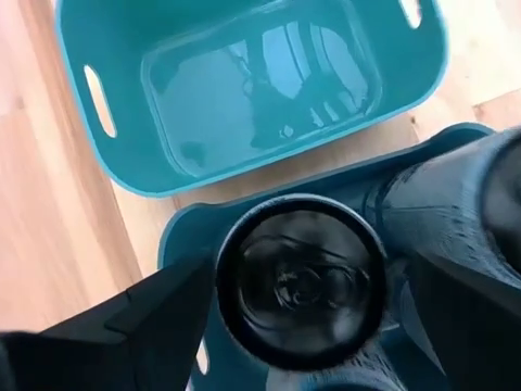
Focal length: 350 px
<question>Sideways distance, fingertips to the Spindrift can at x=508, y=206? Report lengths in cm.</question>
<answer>Around 6.2 centimeters right.</answer>
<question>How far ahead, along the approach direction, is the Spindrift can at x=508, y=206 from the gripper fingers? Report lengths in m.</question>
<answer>0.006 meters along the approach axis.</answer>
